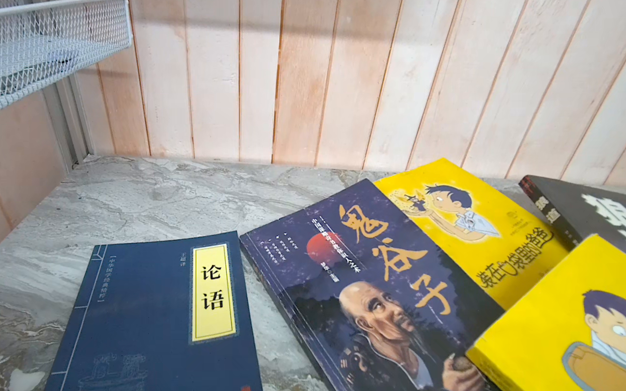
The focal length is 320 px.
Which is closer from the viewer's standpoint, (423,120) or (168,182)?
(168,182)

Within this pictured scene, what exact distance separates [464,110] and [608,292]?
10.96 inches

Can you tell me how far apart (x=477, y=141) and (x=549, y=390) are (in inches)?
14.03

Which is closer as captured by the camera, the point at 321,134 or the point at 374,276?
the point at 374,276

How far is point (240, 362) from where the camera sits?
0.640ft

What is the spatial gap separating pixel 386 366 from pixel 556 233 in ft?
0.803

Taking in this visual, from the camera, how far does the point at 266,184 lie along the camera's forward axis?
15.78 inches

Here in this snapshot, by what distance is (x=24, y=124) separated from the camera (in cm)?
34.4

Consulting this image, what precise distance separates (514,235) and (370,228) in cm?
14.3

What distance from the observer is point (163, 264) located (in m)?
0.254

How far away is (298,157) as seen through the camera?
0.475m

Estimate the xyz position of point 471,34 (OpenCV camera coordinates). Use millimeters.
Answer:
(181, -177, 439)

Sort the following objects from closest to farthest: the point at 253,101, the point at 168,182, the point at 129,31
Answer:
the point at 129,31, the point at 168,182, the point at 253,101

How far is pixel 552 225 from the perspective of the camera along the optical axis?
35.3 cm

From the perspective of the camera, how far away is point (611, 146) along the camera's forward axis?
0.531m

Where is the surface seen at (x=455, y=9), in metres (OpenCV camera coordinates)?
(0.156, -0.198, 0.422)

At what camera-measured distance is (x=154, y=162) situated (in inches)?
16.09

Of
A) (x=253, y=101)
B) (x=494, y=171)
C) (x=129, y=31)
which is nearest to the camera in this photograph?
(x=129, y=31)

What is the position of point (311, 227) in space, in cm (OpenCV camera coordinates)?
(-0.4, 2.9, 30.4)

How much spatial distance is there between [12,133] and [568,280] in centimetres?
54.6

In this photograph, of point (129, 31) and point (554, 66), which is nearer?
point (129, 31)

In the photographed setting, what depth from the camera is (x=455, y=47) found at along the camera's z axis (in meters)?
0.442

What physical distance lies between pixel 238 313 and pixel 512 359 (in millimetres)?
173
